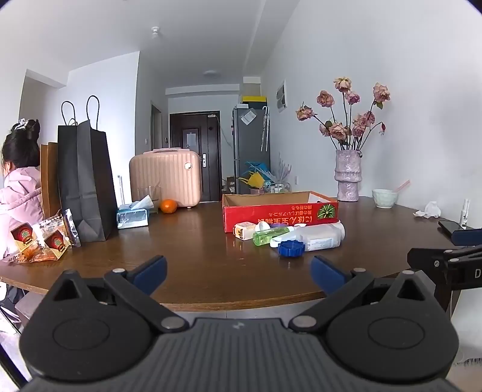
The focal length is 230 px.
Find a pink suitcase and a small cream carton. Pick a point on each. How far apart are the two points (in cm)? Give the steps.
Pink suitcase: pixel (165, 176), depth ≈ 86.9 cm
Small cream carton: pixel (245, 229), depth ≈ 52.4 cm
Offset across the image ≈ 35.3 cm
Depth offset = 86.9 - 52.4 = 34.5 cm
Total distance = √(offset across the image² + depth offset²) = √(35.3² + 34.5²) = 49.4 cm
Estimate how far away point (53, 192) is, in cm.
45.1
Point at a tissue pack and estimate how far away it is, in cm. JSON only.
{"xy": [132, 216], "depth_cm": 63.8}
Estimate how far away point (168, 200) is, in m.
0.830
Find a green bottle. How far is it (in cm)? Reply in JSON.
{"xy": [271, 235], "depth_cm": 49.7}
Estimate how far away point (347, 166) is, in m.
0.928
